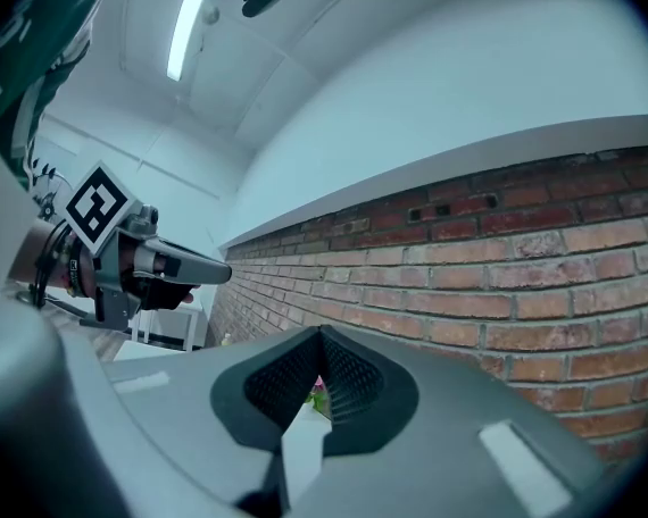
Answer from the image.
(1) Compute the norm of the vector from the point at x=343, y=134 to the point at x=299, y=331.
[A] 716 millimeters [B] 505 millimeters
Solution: [A]
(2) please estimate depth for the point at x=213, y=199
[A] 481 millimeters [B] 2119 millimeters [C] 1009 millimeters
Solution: [B]
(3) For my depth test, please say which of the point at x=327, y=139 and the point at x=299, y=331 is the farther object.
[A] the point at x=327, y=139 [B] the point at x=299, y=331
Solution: [A]
